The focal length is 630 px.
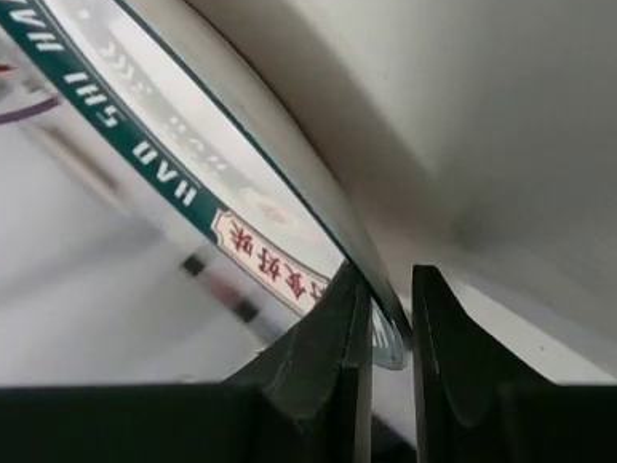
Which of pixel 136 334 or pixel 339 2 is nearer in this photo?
pixel 339 2

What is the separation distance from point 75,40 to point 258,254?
101 mm

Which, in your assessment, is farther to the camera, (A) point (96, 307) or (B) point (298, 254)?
(A) point (96, 307)

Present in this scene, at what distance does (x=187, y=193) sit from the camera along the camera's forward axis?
25.5cm

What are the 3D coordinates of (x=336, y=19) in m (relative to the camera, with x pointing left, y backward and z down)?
(-0.004, -0.090, -0.031)

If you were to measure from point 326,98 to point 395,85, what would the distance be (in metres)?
0.026

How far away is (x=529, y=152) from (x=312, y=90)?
0.166 feet

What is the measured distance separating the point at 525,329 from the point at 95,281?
0.925m

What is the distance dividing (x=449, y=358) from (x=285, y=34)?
5.9cm

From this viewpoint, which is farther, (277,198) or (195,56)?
(277,198)

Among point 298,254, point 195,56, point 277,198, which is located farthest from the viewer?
point 298,254

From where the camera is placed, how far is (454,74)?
0.079 meters

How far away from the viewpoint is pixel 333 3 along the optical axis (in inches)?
3.44

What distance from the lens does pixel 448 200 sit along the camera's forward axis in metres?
0.117

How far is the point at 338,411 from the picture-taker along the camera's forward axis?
0.246 ft

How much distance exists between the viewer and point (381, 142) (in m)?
0.118

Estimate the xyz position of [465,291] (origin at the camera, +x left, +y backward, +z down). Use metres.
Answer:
(-0.039, -0.154, 0.015)

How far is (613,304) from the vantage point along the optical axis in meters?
0.095

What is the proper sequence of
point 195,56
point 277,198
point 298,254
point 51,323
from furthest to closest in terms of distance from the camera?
point 51,323 → point 298,254 → point 277,198 → point 195,56

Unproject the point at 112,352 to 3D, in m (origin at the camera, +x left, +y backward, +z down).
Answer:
(0.294, -1.021, 0.182)

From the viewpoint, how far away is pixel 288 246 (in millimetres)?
232

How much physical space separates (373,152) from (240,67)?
0.104 ft

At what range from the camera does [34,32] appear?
0.621 ft
